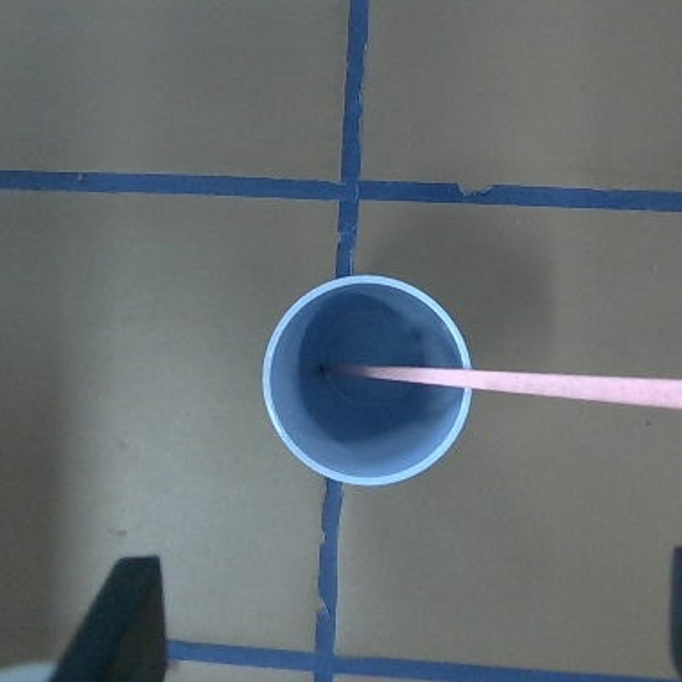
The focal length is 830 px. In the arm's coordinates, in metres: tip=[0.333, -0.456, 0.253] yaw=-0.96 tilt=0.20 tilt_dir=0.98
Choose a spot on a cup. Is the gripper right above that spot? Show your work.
Cup: at (356, 429)
Going straight down, the gripper lands at: (414, 446)
Gap right in the image ≈ -0.027 m
Gap up in the image ≈ 0.000 m
Image right, in the arm's axes = (cos(yaw), sin(yaw)) = (cos(-0.96), sin(-0.96)) = (0.574, -0.819)
Image up, in the arm's axes = (-sin(yaw), cos(yaw)) = (0.819, 0.574)
Move = gap right · image right + gap up · image up = -0.027 · (0.574, -0.819) + 0.000 · (0.819, 0.574) = (-0.015, 0.022) m
Goal = tip + move = (0.333, -0.456) + (-0.015, 0.022) = (0.318, -0.434) m
Length of the move = √((-0.015)² + 0.022²) = 0.027 m
Lined up (within 0.02 m)? 0.027 ≥ 0.02, so no
